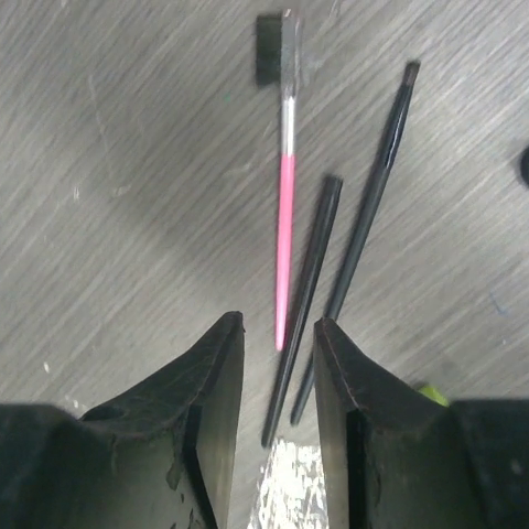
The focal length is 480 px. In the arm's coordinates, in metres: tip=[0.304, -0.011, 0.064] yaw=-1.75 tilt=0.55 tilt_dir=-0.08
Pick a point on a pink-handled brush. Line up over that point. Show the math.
Pink-handled brush: pixel (277, 27)
Where the gripper would land: (285, 274)
Error right in the image ~ -0.003 m
Error up in the image ~ 0.092 m
Image right, in the arm's axes = (cos(yaw), sin(yaw)) = (cos(-1.75), sin(-1.75)) = (-0.178, -0.984)
Image up, in the arm's axes = (-sin(yaw), cos(yaw)) = (0.984, -0.178)
Move = error right * image right + error up * image up = -0.003 * (-0.178, -0.984) + 0.092 * (0.984, -0.178) = (0.091, -0.013) m
Goal = tip + move = (0.304, -0.011) + (0.091, -0.013) = (0.395, -0.024) m
Length of the move = sqrt(0.091**2 + (-0.013)**2) = 0.092 m
Lined up before the move (within 0.02 m)? 0.092 >= 0.02, so no
